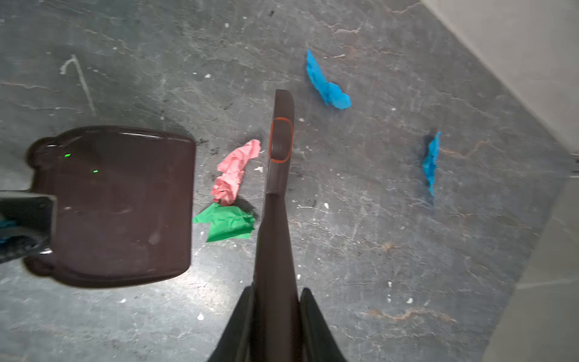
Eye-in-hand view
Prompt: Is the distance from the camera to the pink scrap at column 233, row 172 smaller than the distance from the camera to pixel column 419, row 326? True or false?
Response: true

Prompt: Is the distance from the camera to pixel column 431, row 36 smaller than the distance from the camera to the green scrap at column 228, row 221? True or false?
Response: false

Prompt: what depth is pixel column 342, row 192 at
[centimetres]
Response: I'd say 30.4 cm.

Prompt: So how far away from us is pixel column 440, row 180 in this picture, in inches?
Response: I'd say 13.2 in.

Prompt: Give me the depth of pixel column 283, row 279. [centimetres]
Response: Pixel column 283, row 279 sits about 8.9 cm away.

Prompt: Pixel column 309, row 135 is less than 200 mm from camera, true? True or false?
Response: false

